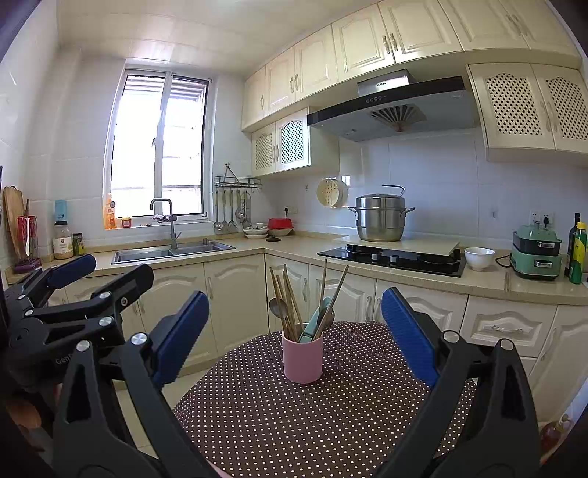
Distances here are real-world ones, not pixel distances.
What's the distance between the spot at 358,350 and the spot at 274,115?

approx. 1.64 m

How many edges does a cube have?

Twelve

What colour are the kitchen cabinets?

Cream or off-white

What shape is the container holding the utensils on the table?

It is roughly cylindrical, with an open top.

Checking: how far is the spot at 176,158 from the point at pixel 302,360?

approx. 1.81 m

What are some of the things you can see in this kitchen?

Cabinets, a window, a sink, a steamer pot, a range hood, bowls, utensils

